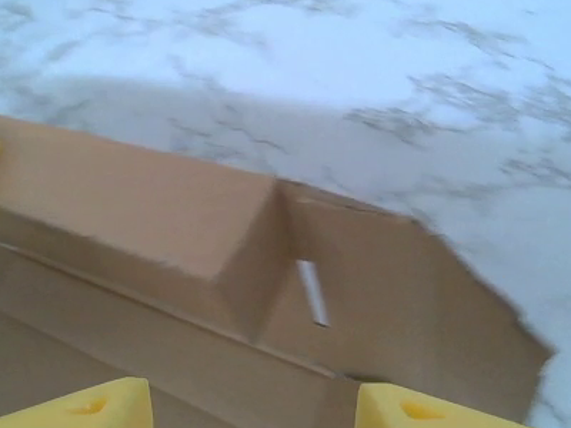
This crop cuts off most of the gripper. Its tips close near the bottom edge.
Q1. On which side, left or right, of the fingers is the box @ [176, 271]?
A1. left

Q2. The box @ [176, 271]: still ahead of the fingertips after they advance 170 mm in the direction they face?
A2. No

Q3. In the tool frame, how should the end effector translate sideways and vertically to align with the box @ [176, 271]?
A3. 28 mm left / 37 mm down

